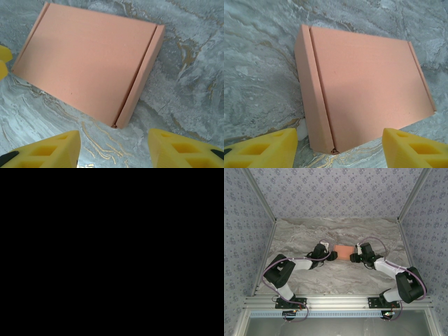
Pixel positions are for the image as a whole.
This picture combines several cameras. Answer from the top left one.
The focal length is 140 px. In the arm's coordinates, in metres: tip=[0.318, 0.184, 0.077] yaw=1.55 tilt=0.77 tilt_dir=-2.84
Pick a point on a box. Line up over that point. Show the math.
Box: pixel (87, 59)
Spot straight below the gripper: (130, 130)
Gap right in the picture ≈ -0.032 m
Gap up in the picture ≈ 0.071 m
Picture right, in the arm's axes = (cos(yaw), sin(yaw)) = (cos(1.55), sin(1.55)) = (0.021, 1.000)
Picture up, in the arm's axes = (-sin(yaw), cos(yaw)) = (-1.000, 0.021)
Move = gap right · picture right + gap up · picture up = -0.032 · (0.021, 1.000) + 0.071 · (-1.000, 0.021) = (-0.072, -0.031) m
Goal = tip + move = (0.318, 0.184) + (-0.072, -0.031) = (0.246, 0.153) m
Distance to move = √((-0.072)² + (-0.031)²) = 0.078 m
Lined up already (within 0.02 m)? 0.078 ≥ 0.02, so no
